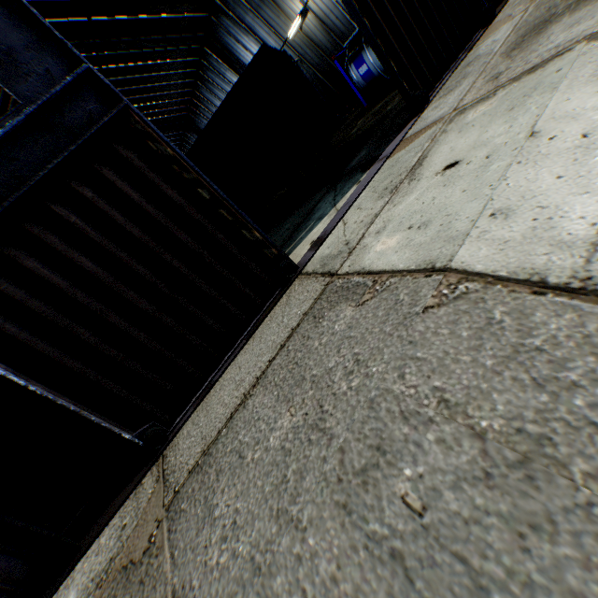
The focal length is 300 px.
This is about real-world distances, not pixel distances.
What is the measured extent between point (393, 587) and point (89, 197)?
6283mm

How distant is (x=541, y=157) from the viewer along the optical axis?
138 inches

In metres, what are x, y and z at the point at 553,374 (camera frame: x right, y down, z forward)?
(1.89, 0.56, 2.22)

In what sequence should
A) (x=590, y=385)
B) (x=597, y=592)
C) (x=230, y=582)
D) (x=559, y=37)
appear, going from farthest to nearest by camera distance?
1. (x=559, y=37)
2. (x=230, y=582)
3. (x=590, y=385)
4. (x=597, y=592)

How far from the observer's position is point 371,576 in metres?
2.04

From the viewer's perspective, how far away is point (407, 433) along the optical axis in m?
2.47

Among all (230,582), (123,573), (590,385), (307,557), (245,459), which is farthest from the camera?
(123,573)

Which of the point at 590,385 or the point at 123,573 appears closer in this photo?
the point at 590,385

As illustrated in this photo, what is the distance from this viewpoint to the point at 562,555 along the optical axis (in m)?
1.62

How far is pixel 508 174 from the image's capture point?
142 inches

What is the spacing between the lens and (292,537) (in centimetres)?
249

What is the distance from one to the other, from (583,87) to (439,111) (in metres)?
3.70

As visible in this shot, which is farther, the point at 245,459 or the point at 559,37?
the point at 559,37

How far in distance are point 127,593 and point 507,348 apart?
4.99 m

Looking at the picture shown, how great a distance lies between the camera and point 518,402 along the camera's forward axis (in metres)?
2.23

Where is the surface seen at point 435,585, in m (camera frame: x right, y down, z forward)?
(0.84, 1.76, 1.83)

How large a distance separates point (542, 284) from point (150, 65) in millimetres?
30267

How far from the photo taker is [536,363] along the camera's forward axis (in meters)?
2.31

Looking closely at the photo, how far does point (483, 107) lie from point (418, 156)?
1.27 metres

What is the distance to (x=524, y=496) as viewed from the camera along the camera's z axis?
1.85 metres

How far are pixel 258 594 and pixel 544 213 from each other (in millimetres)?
4337

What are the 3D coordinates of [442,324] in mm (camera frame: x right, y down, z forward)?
(1399, 251, 2916)

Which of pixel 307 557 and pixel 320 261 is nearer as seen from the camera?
pixel 307 557
